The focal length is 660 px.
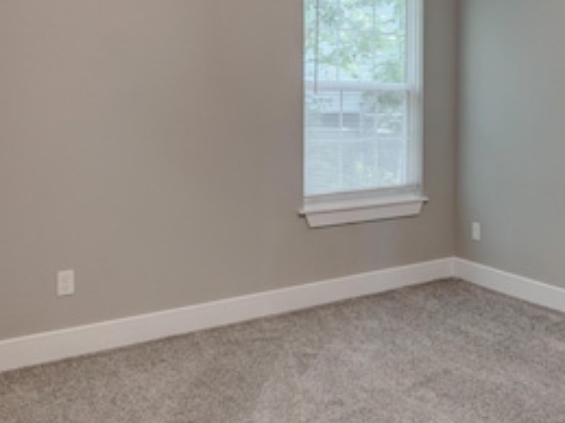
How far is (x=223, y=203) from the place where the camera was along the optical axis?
3.75 meters

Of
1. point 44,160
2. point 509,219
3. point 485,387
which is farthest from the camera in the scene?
point 509,219

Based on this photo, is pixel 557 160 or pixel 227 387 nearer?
pixel 227 387

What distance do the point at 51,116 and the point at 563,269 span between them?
2.83m

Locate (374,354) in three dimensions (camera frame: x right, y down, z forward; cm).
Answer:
(46, 68, 328)

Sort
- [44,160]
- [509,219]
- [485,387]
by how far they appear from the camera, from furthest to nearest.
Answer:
1. [509,219]
2. [44,160]
3. [485,387]

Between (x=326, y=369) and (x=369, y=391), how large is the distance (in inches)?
11.9

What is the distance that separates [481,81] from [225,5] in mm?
1727

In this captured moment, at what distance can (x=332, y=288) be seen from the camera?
4.11 metres

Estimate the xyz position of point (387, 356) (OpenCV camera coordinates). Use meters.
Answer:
(0.52, 0.69, 3.25)

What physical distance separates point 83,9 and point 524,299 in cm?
292

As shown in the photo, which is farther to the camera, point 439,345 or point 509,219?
point 509,219

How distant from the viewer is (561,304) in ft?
12.2

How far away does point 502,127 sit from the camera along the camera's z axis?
402cm

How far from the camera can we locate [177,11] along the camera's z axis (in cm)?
348

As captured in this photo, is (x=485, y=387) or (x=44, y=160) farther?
(x=44, y=160)

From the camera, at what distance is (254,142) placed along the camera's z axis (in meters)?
3.77

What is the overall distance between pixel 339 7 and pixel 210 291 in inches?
71.2

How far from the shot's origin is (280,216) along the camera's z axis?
3.90 m

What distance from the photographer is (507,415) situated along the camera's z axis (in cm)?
260

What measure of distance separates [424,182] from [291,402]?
6.51ft

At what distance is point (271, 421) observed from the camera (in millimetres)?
2727

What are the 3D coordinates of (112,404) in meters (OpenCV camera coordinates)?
(-0.64, 0.75, 2.99)
